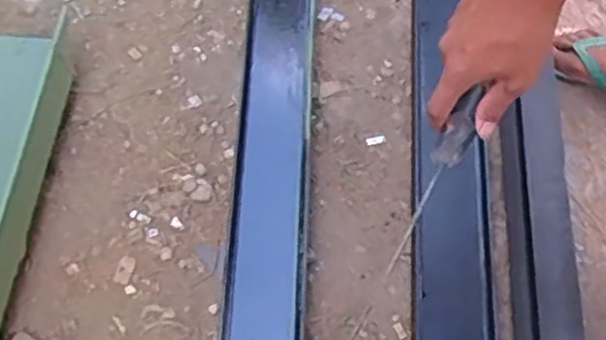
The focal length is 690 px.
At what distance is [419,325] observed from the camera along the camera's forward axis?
83.0cm

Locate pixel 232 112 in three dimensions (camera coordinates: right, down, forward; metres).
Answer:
(-0.105, -0.086, 1.049)

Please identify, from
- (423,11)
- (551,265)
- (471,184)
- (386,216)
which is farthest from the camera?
(423,11)

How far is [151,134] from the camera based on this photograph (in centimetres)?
102.7

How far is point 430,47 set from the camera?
0.997 metres

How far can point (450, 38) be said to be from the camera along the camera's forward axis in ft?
1.924

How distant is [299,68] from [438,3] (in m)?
0.254

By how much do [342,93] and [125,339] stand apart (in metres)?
0.464

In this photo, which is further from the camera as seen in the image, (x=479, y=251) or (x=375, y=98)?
(x=375, y=98)

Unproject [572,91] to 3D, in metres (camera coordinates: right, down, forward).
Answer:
(0.408, -0.119, 1.020)

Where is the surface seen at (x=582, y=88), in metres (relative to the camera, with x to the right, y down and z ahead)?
(0.425, -0.123, 1.023)

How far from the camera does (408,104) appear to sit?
1039 mm

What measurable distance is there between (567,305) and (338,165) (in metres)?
0.367

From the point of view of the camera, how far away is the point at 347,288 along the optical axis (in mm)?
907

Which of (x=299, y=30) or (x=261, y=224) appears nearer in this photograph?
(x=261, y=224)

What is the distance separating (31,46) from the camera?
3.235 ft

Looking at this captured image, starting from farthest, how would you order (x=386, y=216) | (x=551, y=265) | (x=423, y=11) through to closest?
(x=423, y=11)
(x=386, y=216)
(x=551, y=265)

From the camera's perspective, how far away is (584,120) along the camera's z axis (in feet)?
3.356

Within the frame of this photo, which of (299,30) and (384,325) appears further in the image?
(299,30)

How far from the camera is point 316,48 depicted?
1069mm

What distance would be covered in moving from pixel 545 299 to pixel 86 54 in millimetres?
756

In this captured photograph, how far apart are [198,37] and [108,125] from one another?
0.202 meters

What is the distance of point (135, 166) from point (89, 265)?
0.153m
